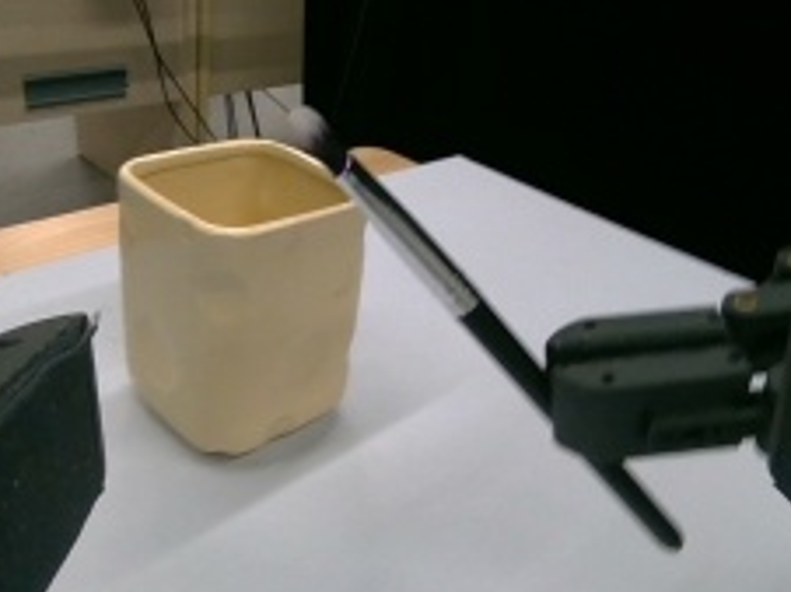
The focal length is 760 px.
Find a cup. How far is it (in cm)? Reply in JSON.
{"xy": [208, 327], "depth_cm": 27.9}
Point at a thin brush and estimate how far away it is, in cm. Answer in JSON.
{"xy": [537, 387], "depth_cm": 17.3}
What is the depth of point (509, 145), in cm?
136.8
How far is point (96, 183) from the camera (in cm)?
204.8
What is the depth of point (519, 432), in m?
0.358
